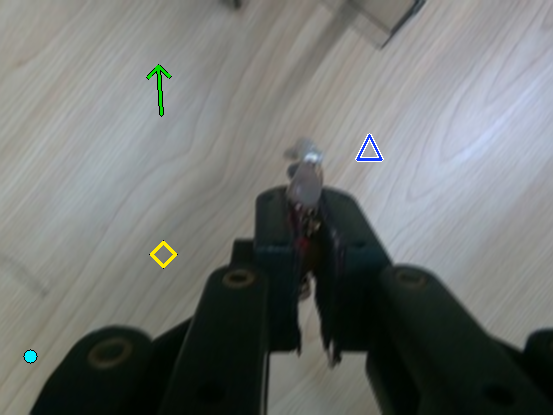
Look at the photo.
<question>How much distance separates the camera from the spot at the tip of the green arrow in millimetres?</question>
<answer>212 mm.</answer>
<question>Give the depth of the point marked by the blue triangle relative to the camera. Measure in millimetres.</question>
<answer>212 mm.</answer>
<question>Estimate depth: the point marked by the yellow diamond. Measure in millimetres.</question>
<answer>218 mm.</answer>
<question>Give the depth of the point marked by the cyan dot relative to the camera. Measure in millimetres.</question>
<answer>224 mm.</answer>
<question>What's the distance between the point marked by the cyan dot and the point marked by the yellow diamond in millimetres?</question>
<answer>106 mm.</answer>
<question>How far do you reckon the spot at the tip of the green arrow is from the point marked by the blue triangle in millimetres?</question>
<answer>128 mm.</answer>
